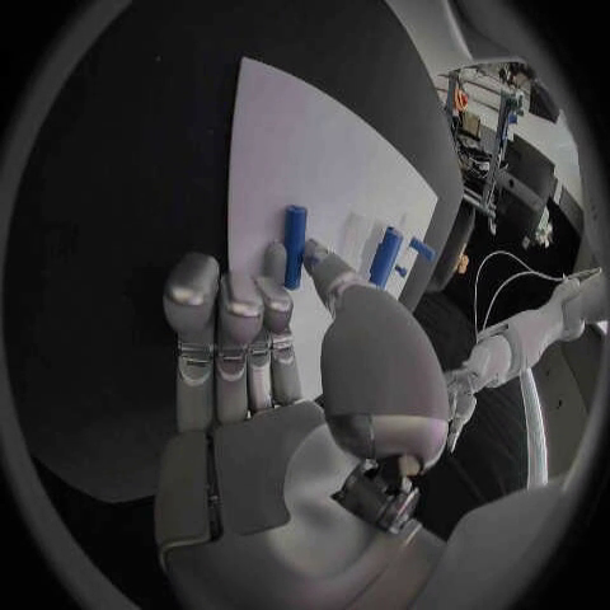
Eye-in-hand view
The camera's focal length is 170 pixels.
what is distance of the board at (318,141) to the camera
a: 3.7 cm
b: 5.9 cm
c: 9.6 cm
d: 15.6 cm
c

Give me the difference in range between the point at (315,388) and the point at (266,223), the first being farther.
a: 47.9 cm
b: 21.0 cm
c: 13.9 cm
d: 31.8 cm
b

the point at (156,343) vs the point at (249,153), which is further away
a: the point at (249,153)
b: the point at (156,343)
b

